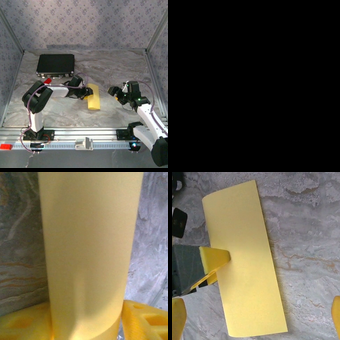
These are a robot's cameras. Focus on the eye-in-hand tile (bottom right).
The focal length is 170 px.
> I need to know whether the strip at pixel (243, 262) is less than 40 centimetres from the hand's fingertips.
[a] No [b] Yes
b
